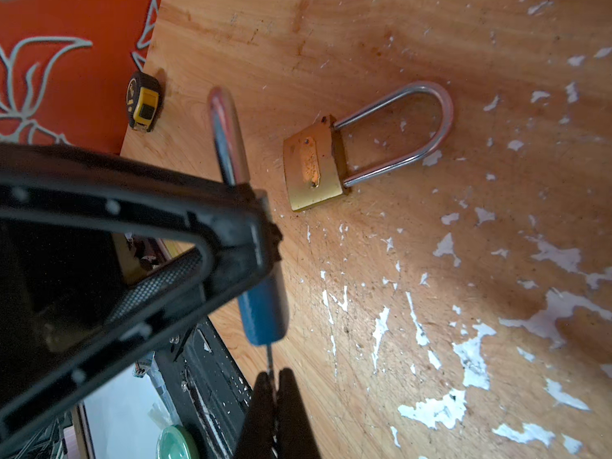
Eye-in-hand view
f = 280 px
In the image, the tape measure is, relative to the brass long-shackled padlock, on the left.
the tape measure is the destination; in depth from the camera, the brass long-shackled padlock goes farther
